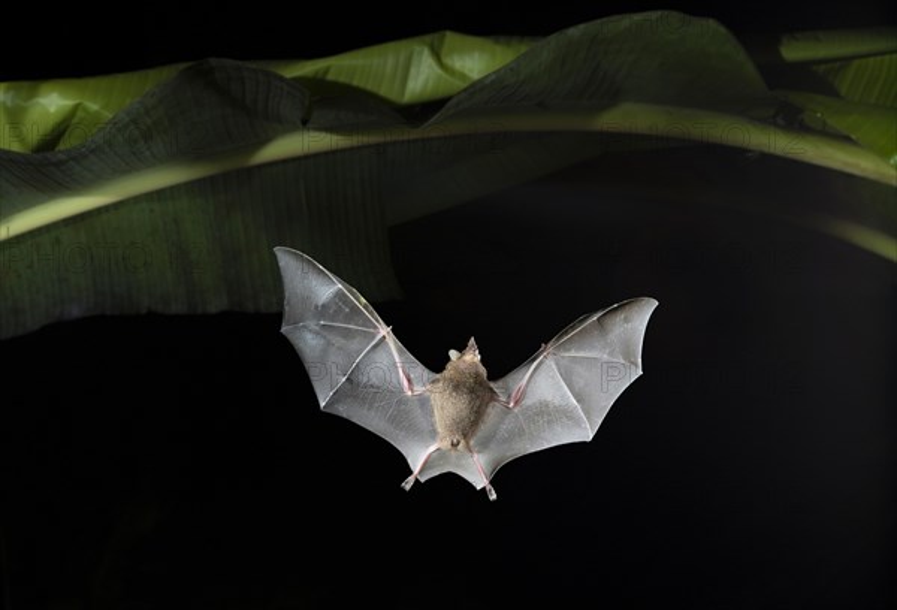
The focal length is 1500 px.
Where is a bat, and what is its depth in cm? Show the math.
Pixel: (464, 387)
Edges: (281, 331), (610, 402)
Apparent span = sqrt((610 - 281)**2 + (402 - 331)**2) = 337 px
Physical span ~ 18.0 cm
Distance = focal length * physical span / apparent span = 1500 * 18.0 / 337 = 80.1 cm
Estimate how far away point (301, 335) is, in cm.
80.8
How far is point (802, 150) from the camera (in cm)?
84.9
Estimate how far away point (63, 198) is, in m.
0.806
